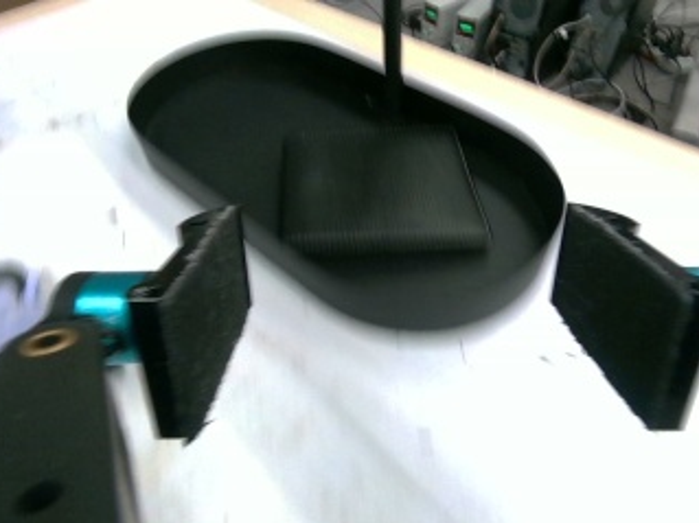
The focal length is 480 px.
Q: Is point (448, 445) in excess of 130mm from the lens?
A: Yep
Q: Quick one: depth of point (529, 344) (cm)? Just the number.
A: 22.4
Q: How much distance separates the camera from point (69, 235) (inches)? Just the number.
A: 11.1
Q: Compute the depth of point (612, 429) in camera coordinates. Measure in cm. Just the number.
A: 19.6
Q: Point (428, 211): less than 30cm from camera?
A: Yep
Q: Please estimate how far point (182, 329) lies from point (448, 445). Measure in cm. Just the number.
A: 15.1
